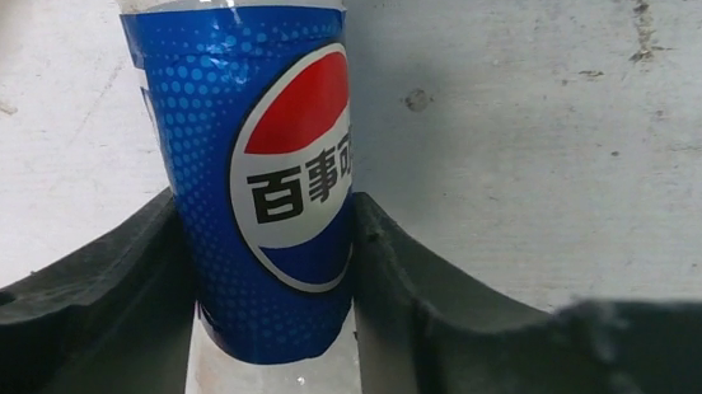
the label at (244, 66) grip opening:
39 mm.
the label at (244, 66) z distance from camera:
102 mm.
